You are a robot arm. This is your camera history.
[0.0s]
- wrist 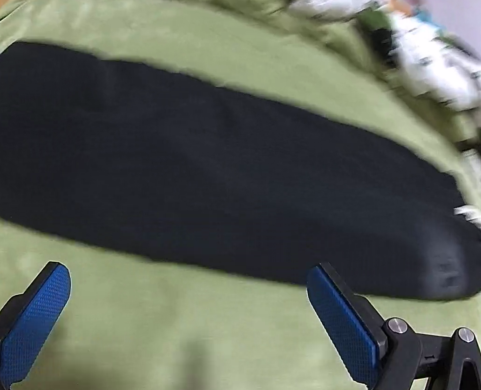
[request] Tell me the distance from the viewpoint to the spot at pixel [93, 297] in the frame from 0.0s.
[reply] Approximately 19.8cm.
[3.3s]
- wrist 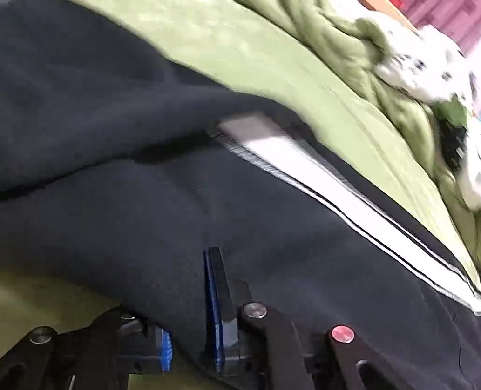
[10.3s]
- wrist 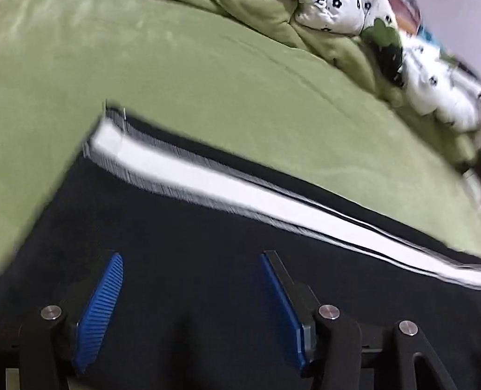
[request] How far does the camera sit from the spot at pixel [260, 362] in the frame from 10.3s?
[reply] Approximately 17.5cm.
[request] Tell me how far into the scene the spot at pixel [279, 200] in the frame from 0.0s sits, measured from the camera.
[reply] Approximately 29.5cm.
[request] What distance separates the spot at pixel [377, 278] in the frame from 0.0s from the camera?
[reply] Approximately 30.0cm.
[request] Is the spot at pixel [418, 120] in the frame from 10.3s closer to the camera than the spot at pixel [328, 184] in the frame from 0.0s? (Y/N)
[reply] N.
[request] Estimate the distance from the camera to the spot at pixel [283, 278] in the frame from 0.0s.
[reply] Approximately 26.6cm.
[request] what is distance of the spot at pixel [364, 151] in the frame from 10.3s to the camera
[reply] Approximately 47.9cm.
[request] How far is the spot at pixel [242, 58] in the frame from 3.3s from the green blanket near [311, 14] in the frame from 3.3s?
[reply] Approximately 32.1cm.
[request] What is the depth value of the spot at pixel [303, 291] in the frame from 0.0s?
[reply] Approximately 27.5cm.
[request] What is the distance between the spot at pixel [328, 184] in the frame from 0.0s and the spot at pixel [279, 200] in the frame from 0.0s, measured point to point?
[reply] Approximately 10.1cm.
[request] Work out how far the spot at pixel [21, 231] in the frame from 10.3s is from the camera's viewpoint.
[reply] Approximately 16.3cm.
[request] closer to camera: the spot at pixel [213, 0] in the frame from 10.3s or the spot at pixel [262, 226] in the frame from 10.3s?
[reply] The spot at pixel [262, 226] in the frame from 10.3s.
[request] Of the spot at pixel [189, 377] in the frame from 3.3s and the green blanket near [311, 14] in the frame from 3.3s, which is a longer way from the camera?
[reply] The green blanket near [311, 14] in the frame from 3.3s.
